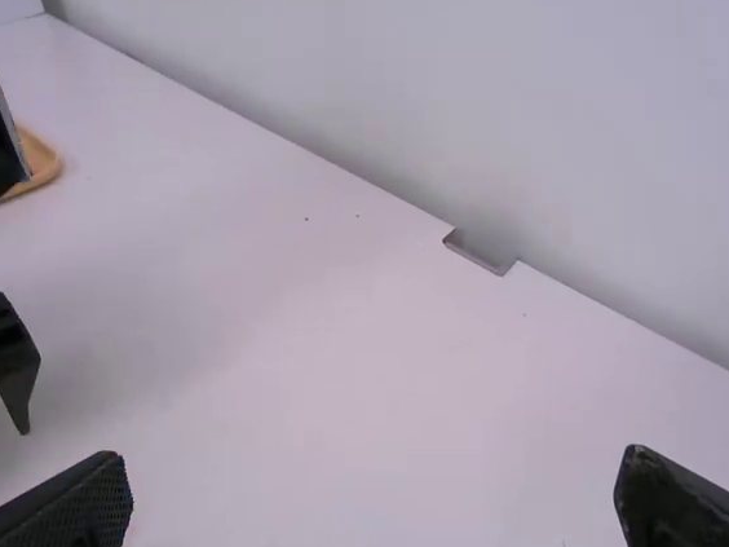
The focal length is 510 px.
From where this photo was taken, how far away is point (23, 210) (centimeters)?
44.6 centimeters
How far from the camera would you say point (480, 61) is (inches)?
16.3 inches
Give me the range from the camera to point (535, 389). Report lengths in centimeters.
35.8 centimeters
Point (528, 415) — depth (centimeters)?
34.2 centimeters
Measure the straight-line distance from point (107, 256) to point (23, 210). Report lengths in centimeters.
10.5 centimeters
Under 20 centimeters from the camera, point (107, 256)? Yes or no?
no
